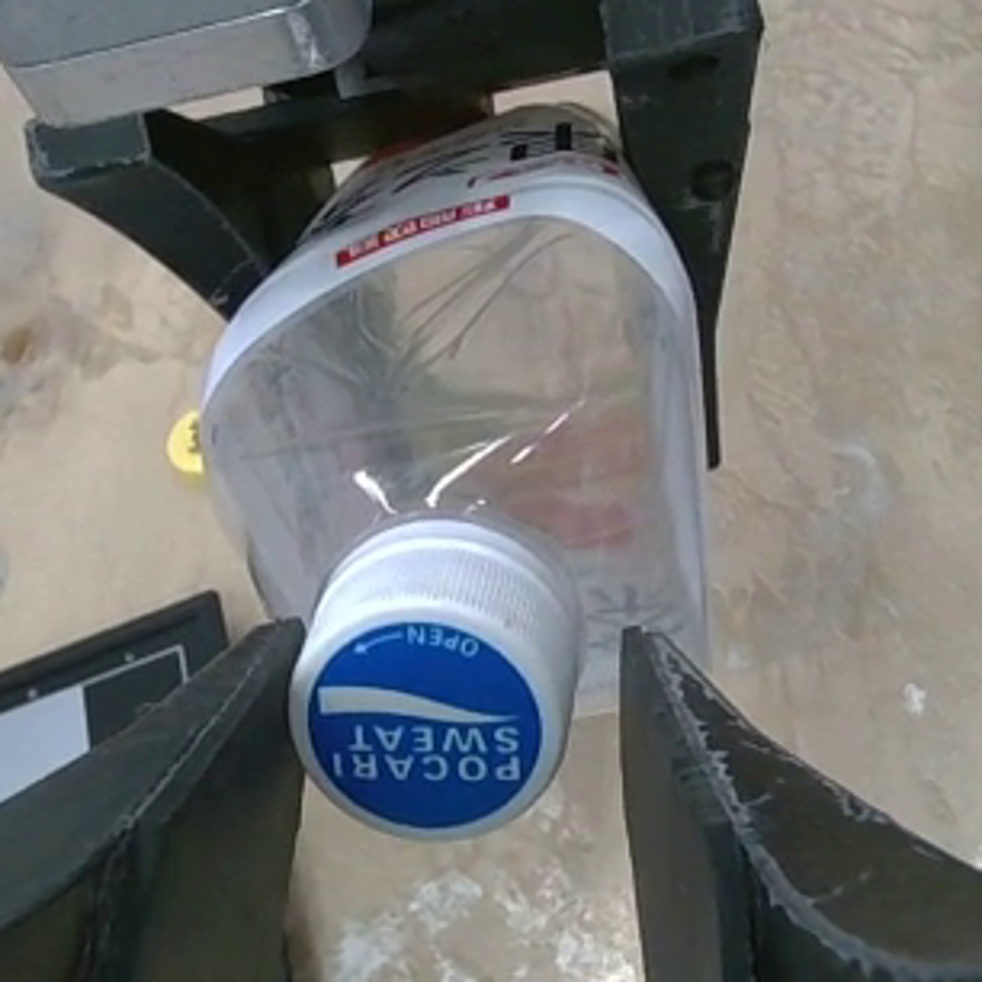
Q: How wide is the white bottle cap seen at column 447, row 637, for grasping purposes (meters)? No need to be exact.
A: Approximately 0.03 meters.
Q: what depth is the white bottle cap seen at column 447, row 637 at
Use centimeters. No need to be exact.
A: 13 centimeters or so.
